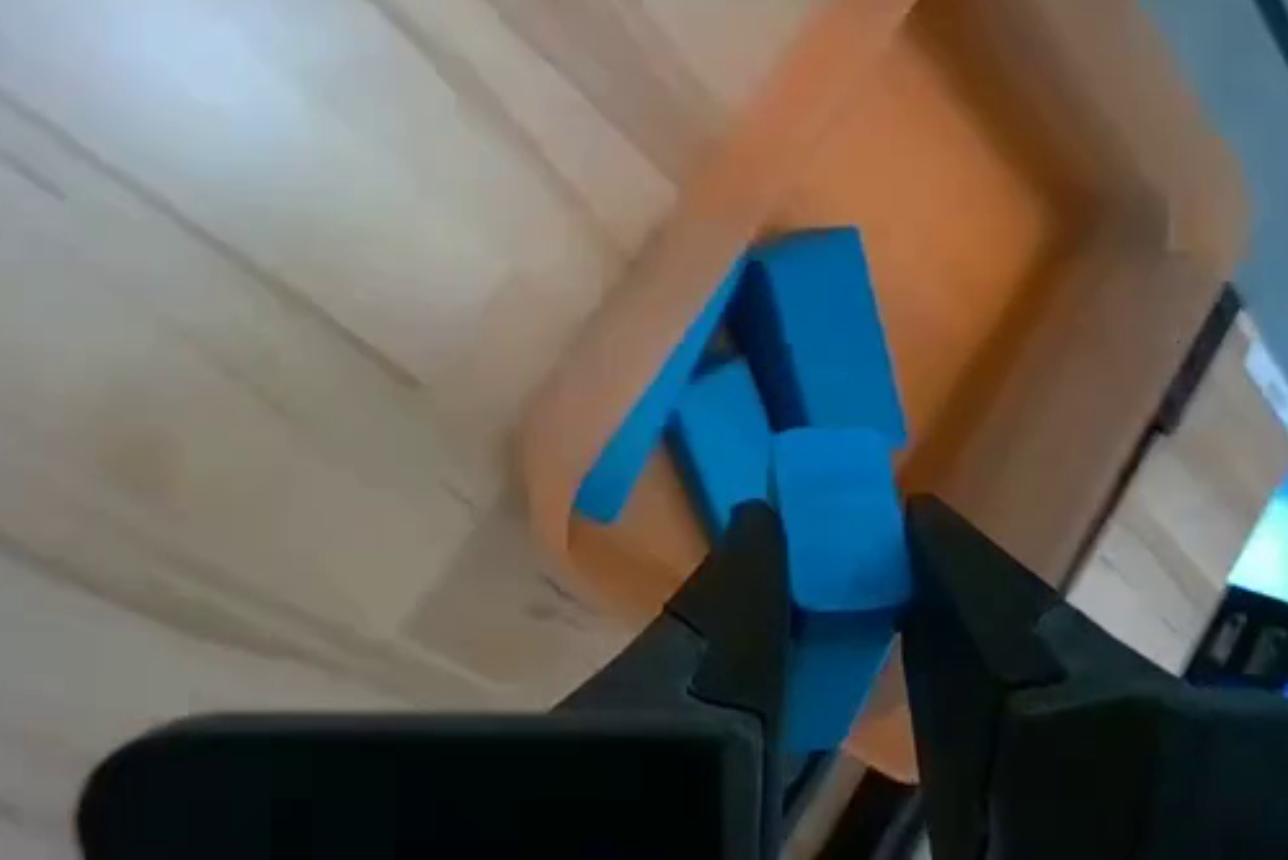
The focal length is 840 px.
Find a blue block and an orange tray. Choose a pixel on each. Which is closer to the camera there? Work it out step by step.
Blue block: at (809, 331), depth ≈ 20.9 cm
Orange tray: at (969, 122), depth ≈ 26.1 cm
Comparison: 20.9 < 26.1
Answer: blue block
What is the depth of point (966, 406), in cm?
27.2
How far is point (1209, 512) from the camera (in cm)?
35.8
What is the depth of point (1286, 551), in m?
1.968
